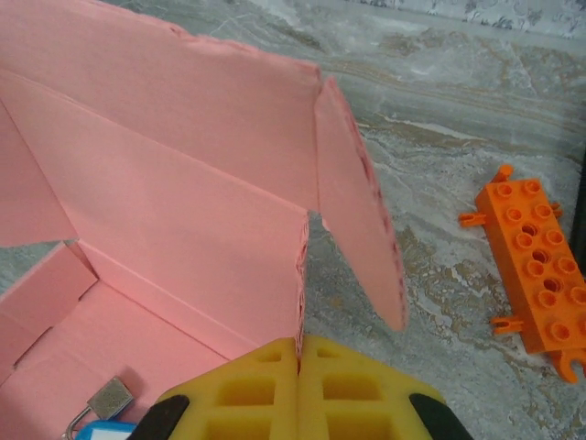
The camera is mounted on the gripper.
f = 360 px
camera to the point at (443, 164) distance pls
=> Approx. 24.5 centimeters.
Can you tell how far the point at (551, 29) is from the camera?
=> Approx. 29.8 centimeters.
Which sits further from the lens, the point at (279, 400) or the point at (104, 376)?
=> The point at (104, 376).
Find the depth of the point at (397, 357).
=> Approx. 19.4 centimeters.
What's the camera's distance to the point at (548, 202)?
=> Approx. 22.5 centimeters.
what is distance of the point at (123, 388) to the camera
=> Approx. 18.4 centimeters.
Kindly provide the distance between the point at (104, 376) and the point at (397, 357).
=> Approx. 16.1 centimeters.
